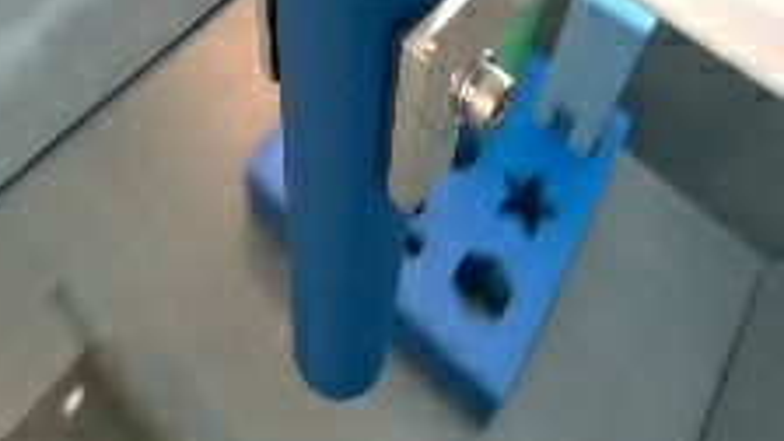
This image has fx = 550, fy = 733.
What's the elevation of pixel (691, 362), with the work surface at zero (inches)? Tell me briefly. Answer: Its height is 0.0 in.
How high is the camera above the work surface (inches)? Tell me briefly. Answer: It's 15.5 in up.
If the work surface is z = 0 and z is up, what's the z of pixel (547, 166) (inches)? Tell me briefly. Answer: It's 2.0 in up.
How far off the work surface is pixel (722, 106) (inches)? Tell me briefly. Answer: It's 2.7 in up.
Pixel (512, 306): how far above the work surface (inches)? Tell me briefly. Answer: Its height is 1.9 in.
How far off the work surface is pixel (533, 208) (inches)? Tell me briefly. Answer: Its height is 1.9 in.
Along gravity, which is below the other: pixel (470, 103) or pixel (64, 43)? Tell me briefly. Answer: It's pixel (64, 43).
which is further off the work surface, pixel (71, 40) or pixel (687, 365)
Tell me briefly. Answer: It's pixel (71, 40).
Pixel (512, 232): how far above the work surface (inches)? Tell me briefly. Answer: It's 1.9 in up.
